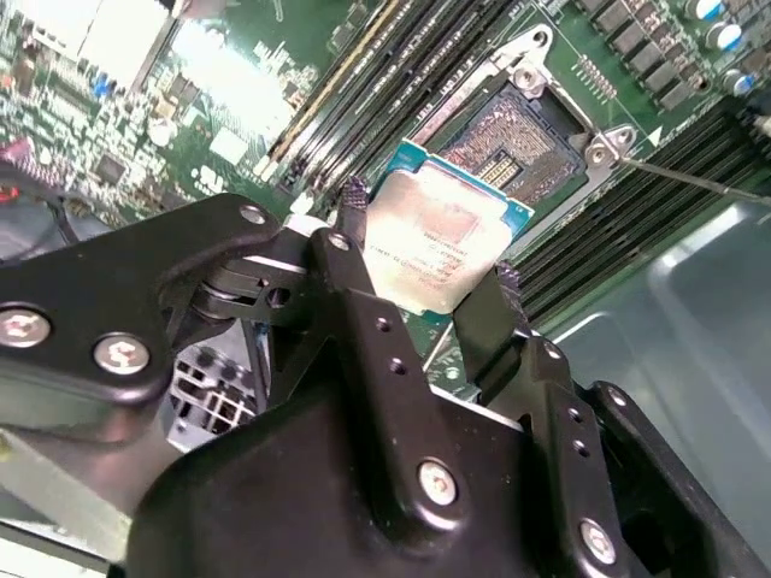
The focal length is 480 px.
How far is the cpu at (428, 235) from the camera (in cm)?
15.3
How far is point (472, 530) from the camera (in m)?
0.066
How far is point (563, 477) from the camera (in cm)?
7.5
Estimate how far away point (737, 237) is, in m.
0.209
